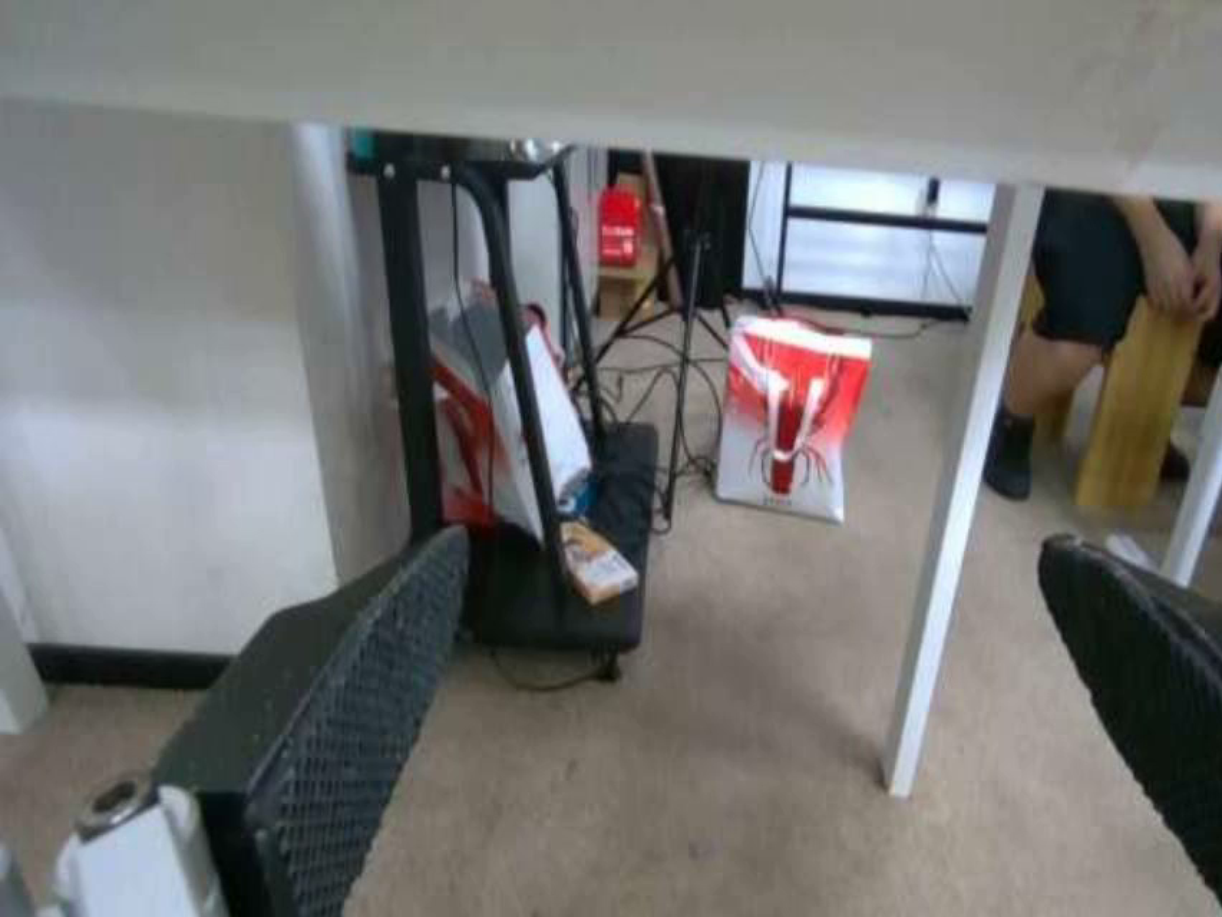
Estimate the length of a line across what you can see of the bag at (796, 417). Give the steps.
True size ≈ 27.2 cm
Endpoints: (724, 406), (849, 426)
Size in the image = √((849 − 724)² + (426 − 406)²) = 127 px
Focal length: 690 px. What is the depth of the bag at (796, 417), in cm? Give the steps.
Distance = focal length × true size / size in the image = 690 × 27.2 / 127 = 147.8 cm
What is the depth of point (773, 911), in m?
0.829
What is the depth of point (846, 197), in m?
2.796
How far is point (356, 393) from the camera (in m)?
0.999
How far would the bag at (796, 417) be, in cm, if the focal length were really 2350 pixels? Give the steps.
Distance = focal length × true size / size in the image = 2350 × 27.2 / 127 = 503.3 cm
